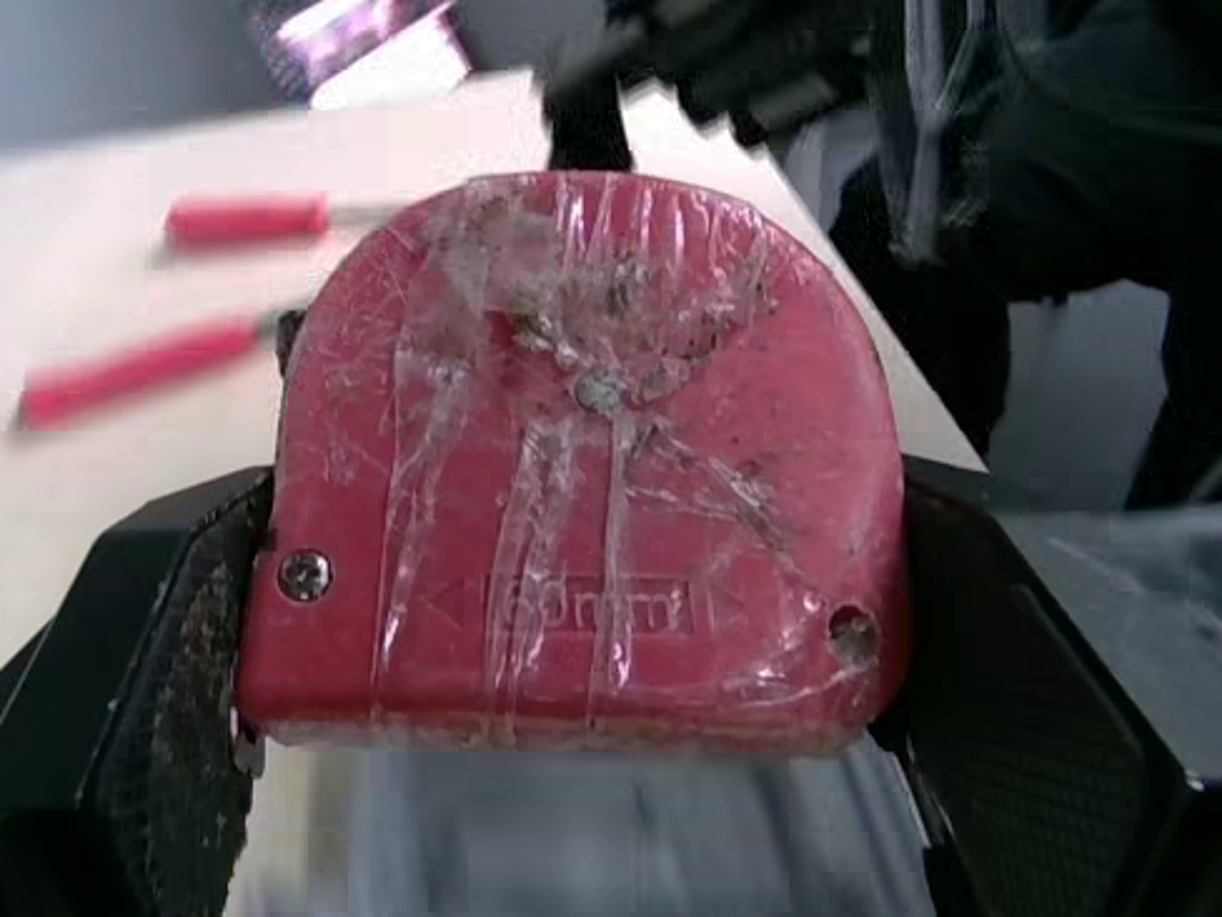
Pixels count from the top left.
Measured from the camera, the tape measure at (582, 457) is 8.4 centimetres away.
To grasp the tape measure at (582, 457), the gripper must open about 5.5 centimetres.
